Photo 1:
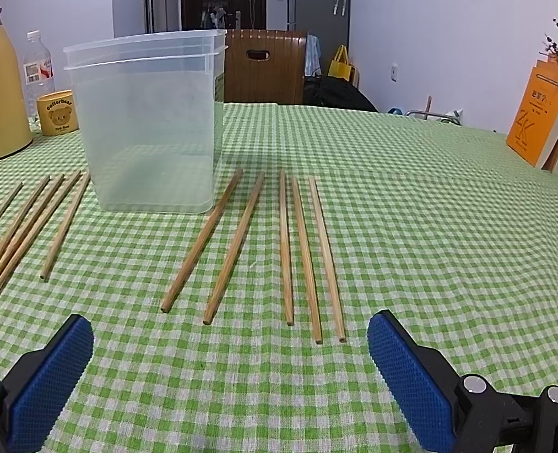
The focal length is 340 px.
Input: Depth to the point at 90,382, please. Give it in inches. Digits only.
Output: 6.6
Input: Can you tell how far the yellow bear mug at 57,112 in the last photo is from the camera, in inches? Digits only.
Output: 20.9
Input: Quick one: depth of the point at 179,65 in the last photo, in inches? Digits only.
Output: 9.9
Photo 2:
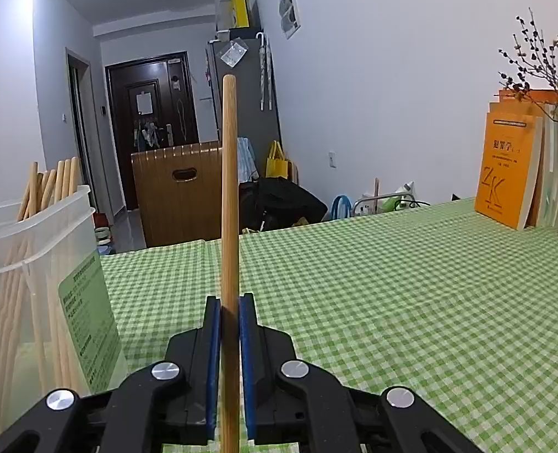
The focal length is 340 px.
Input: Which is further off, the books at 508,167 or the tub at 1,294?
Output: books
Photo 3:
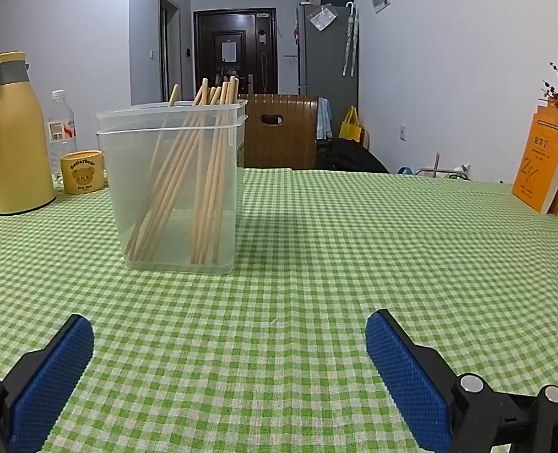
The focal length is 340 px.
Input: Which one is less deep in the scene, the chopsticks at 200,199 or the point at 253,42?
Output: chopsticks at 200,199
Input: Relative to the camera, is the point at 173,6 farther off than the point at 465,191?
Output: Yes
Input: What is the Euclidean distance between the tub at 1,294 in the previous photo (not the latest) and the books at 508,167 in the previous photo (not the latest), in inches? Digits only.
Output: 29.1
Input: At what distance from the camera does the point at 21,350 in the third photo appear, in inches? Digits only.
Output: 8.4
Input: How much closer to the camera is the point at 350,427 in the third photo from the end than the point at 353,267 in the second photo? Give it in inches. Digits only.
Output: 12.0
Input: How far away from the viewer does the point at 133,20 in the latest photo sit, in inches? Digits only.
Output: 92.8
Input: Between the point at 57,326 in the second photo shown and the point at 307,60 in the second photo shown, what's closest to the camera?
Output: point at 57,326 in the second photo shown
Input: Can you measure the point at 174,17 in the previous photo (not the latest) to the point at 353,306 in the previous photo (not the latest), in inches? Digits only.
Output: 183.3
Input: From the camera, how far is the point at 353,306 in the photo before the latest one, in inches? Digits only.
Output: 14.6
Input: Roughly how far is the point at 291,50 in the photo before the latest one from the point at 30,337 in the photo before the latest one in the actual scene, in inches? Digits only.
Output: 97.2
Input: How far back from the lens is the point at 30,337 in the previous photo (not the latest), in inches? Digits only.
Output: 5.6
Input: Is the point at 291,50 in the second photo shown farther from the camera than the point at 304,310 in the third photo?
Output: Yes
